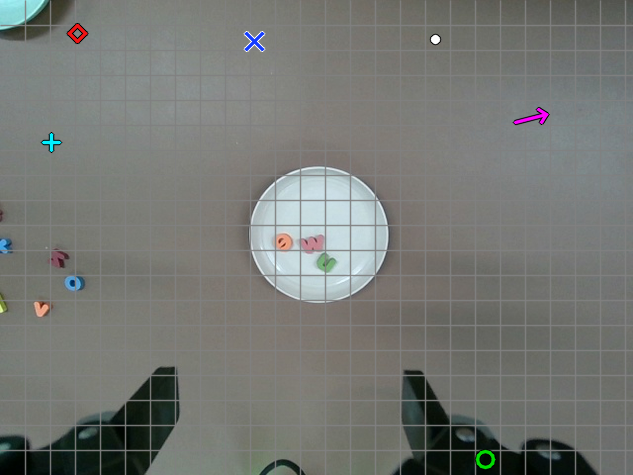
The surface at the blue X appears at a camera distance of 52 centimeters.
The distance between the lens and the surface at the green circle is 10 centimeters.
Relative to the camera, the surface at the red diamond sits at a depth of 52 centimeters.
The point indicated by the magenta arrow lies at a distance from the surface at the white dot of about 19 centimeters.
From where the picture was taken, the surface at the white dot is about 51 centimeters away.
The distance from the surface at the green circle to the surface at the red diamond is 66 centimeters.
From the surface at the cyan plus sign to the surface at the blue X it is 33 centimeters.
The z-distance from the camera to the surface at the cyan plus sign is 55 centimeters.
